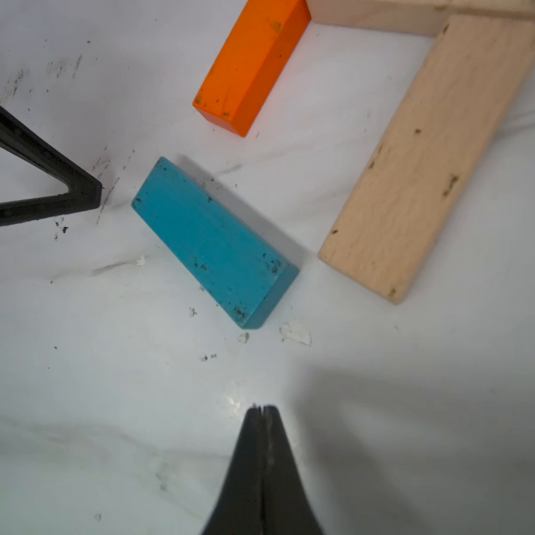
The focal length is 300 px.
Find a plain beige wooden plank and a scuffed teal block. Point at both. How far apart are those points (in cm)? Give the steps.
Plain beige wooden plank: at (485, 51), depth ≈ 9.6 cm
Scuffed teal block: at (241, 270), depth ≈ 11.6 cm
Gap in the image plane ≈ 10.4 cm
Depth gap = 11.6 − 9.6 = 2.0 cm
Total distance = √(gap in the image plane² + depth gap²) = √(10.4² + 2.0²) = 10.6 cm
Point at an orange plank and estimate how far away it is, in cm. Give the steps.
Location: (271, 25)
Edges: (224, 42), (280, 73)
Size in the image = √((280 − 224)² + (73 − 42)²) = 64 px
Real size ≈ 3.1 cm
Depth = focal length × real size ÷ size in the image = 300 × 3.1 ÷ 64 = 14.5 cm
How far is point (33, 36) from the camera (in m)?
0.297
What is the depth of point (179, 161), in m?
0.166
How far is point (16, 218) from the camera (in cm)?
13.6
